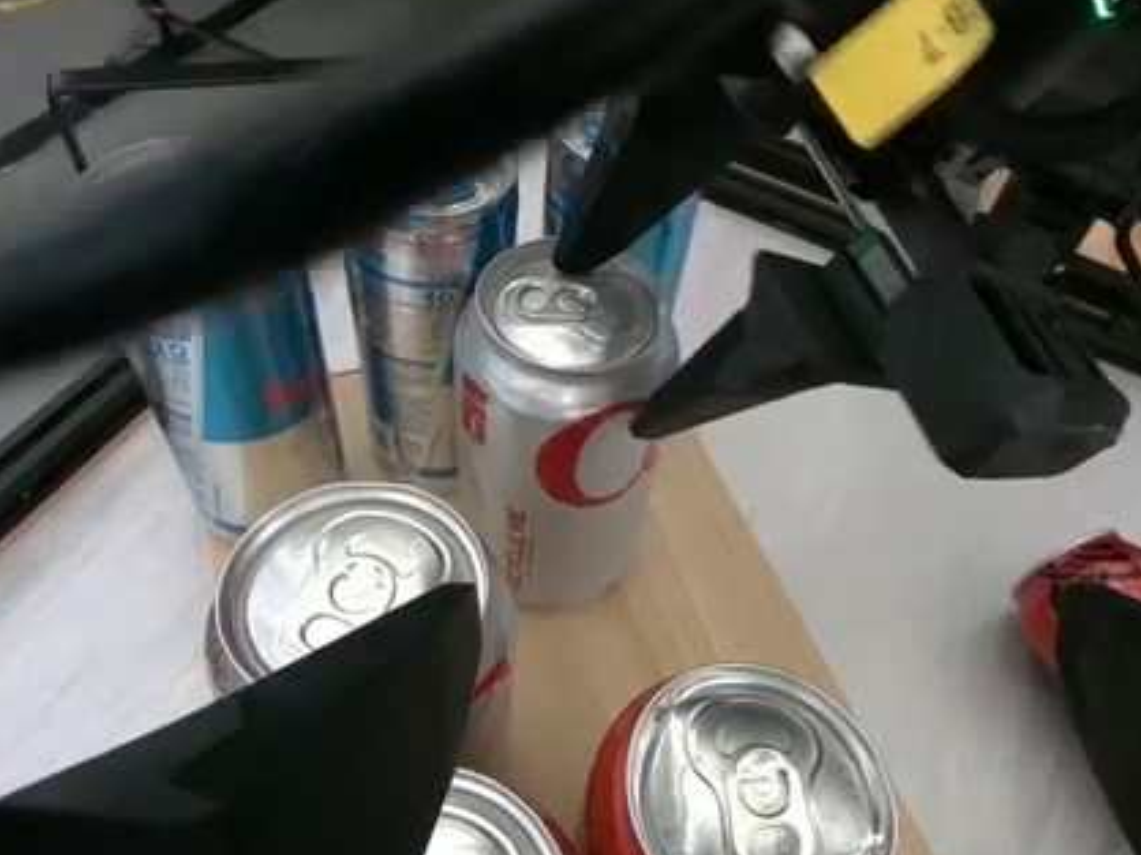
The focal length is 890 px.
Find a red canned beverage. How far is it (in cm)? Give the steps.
Pixel: (741, 801)
Edges: (588, 805), (893, 805)
Size in pixels = 893 − 588 = 305 px
Actual size ≈ 6.1 cm
Depth = focal length × actual size ÷ size in pixels = 890 × 6.1 ÷ 305 = 17.8 cm
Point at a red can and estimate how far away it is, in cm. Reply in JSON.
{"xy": [1104, 561], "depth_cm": 35.8}
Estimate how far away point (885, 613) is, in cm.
39.9
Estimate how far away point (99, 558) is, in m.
0.346
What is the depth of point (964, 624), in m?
0.403
